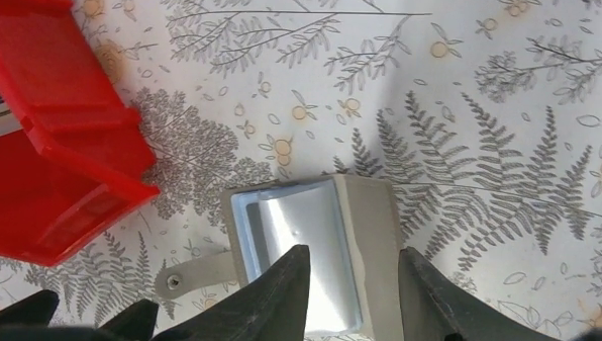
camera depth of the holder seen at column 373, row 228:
258 mm.
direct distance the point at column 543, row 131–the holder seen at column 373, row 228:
108 mm.
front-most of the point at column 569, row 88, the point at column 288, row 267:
The point at column 288, row 267.
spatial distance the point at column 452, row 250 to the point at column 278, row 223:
102 mm.
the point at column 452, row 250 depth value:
241 mm.
